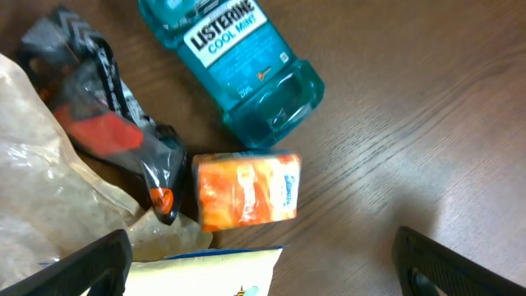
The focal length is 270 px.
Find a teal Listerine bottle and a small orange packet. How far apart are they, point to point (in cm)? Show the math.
Teal Listerine bottle: pixel (264, 85), depth ≈ 18.5 cm
Small orange packet: pixel (247, 181), depth ≈ 19.2 cm
Offset in the image plane ≈ 6.8 cm
Depth offset = 19.2 − 18.5 = 0.7 cm
Total distance = √(offset in the image plane² + depth offset²) = √(6.8² + 0.7²) = 6.8 cm
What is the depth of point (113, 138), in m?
0.164
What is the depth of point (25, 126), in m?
0.156
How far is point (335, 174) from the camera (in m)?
0.246
